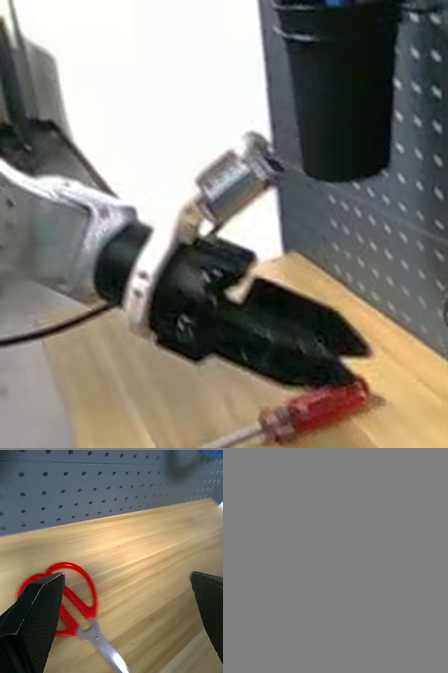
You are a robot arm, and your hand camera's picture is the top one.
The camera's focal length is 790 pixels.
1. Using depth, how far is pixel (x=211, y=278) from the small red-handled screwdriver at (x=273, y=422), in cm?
Approximately 17.1 centimeters.
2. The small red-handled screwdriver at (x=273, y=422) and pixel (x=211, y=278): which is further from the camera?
The small red-handled screwdriver at (x=273, y=422) is the more distant one.
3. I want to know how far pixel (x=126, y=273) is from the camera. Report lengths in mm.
Somewhere near 447 millimeters.
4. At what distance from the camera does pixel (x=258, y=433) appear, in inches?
I'd say 22.2 inches.
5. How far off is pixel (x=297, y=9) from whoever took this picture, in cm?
About 50.2 centimeters.
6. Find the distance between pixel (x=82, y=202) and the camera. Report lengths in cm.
Roughly 44.8 centimeters.
